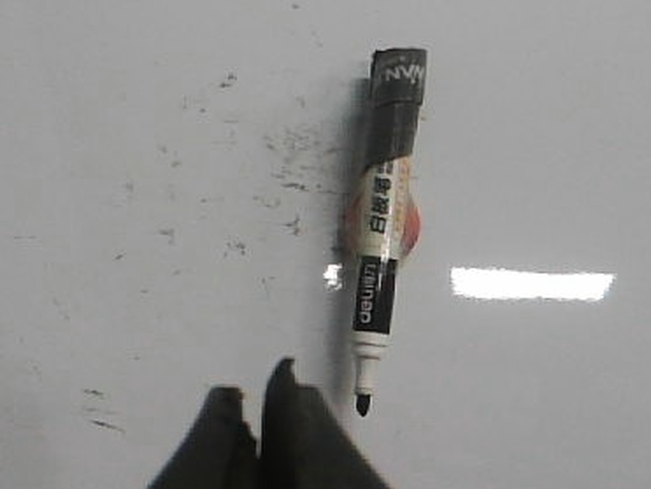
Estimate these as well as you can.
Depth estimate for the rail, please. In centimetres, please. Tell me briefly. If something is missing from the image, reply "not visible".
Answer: not visible
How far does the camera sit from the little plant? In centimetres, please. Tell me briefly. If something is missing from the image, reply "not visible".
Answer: not visible
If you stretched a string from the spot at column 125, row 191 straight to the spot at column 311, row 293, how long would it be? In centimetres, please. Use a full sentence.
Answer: Measured in 3D, the distance from the spot at column 125, row 191 to the spot at column 311, row 293 is 8 centimetres.
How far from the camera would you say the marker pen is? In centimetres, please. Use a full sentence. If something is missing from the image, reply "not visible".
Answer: Measured from the camera, the marker pen is 32 centimetres away.
